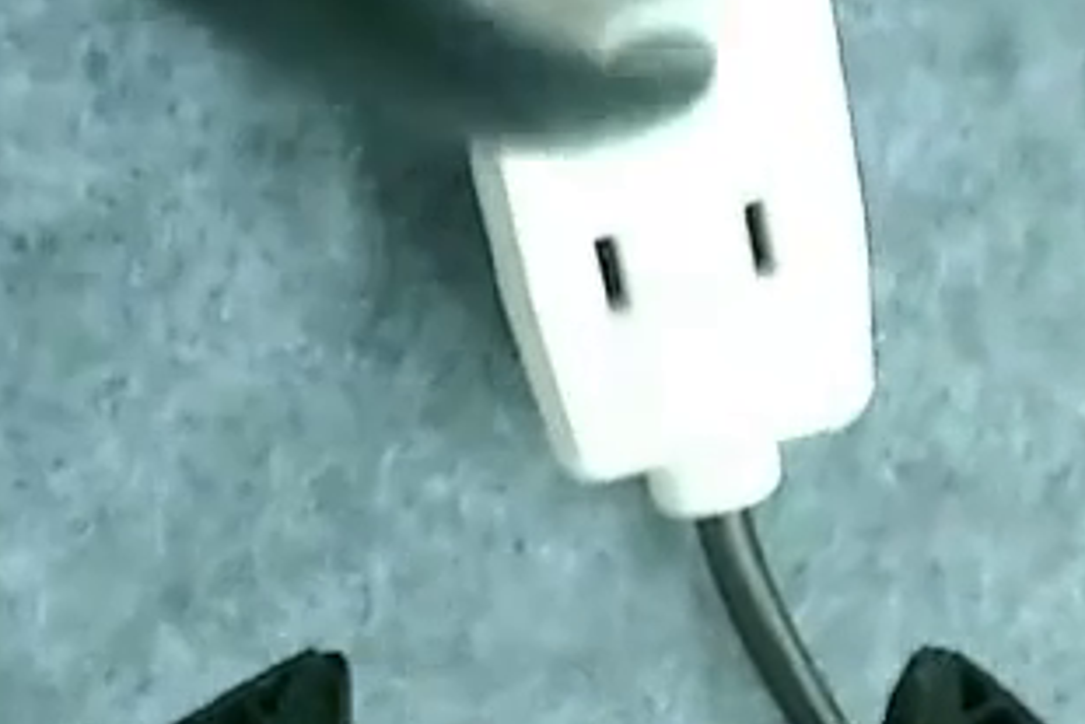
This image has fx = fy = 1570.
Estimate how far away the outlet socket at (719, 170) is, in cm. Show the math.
Physical size ≈ 2.9 cm
Opposite edges: (486, 225), (851, 140)
Size in the image = √((851 − 486)² + (225 − 140)²) = 375 px
Depth = focal length × physical size ÷ size in the image = 1570 × 2.9 ÷ 375 = 12.1 cm
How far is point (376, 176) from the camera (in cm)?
14.1
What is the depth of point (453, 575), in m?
0.15
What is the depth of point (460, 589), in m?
0.15
